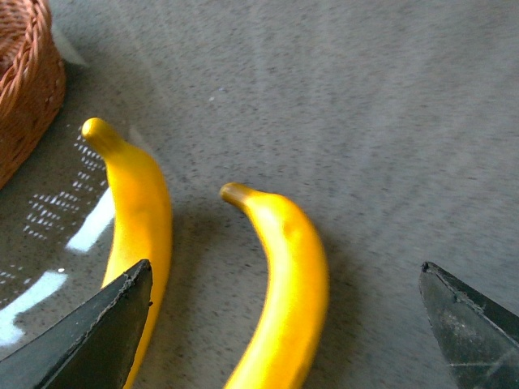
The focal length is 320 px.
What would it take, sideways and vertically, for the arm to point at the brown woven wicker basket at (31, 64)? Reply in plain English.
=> Correction is 0.183 m to the left and 0.036 m up.
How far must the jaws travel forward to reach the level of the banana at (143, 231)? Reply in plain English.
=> Looks like 0.100 m.
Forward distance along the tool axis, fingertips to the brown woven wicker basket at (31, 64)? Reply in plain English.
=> I'd say 0.185 m.
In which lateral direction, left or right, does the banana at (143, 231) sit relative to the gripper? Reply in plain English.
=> From what I can see, left.
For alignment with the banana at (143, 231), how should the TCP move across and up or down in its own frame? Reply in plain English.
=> The in-plane displacement from the gripper axis to the banana at (143, 231) amounts to 0.087 m to the left and 0.058 m down.
